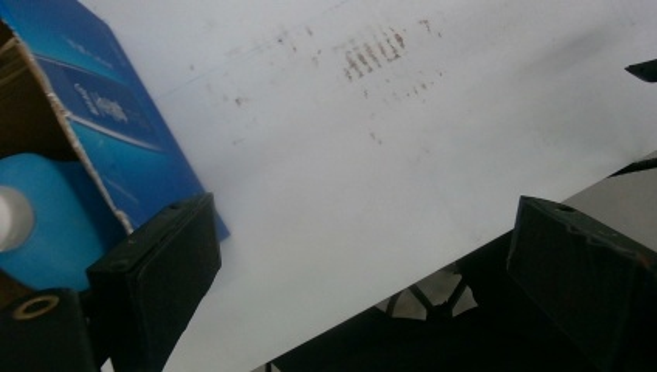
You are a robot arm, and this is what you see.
please estimate depth for the spot at pixel (625, 22) -> The spot at pixel (625, 22) sits about 0.369 m away.
As seen in the photo, which lies farther from the camera: the smooth blue bottle at pixel (45, 216) or the spot at pixel (487, 28)? -> The spot at pixel (487, 28) is further away.
What's the camera depth reading for the spot at pixel (504, 42)? -> Roughly 0.362 m.
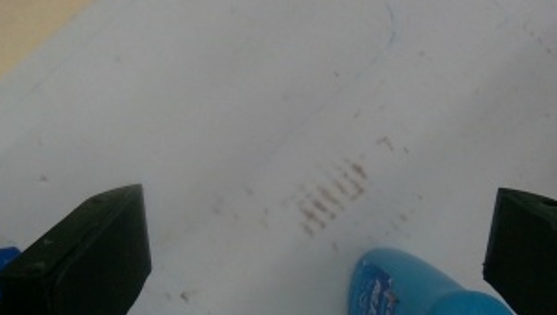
please estimate depth for the spot at pixel (508, 179) -> The spot at pixel (508, 179) sits about 0.342 m away.
As seen in the photo, which lies farther from the camera: the spot at pixel (89, 116) or the spot at pixel (59, 249)? -> The spot at pixel (89, 116) is further away.
What's the camera depth reading for the spot at pixel (329, 15)? -> Roughly 0.355 m.
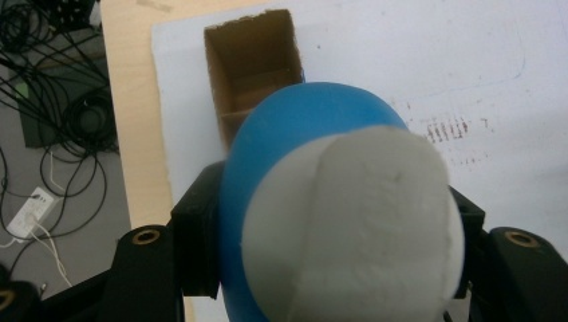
please estimate depth for the spot at pixel (137, 199) -> The spot at pixel (137, 199) sits about 0.496 m away.
As seen in the photo, which lies farther from the camera: the spot at pixel (48, 240) or the inner divider at pixel (232, 116)? -> The spot at pixel (48, 240) is further away.
What's the camera depth reading for the spot at pixel (152, 209)? -> Roughly 0.493 m.
